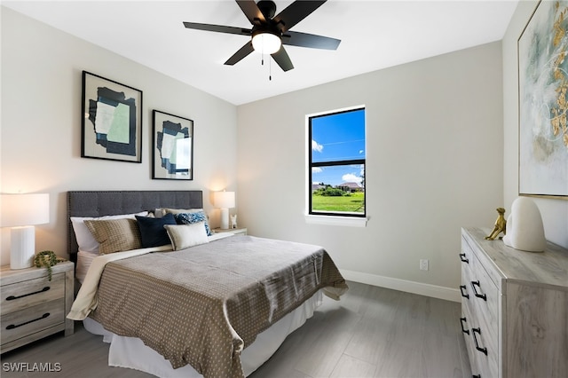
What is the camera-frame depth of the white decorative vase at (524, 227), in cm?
126.4
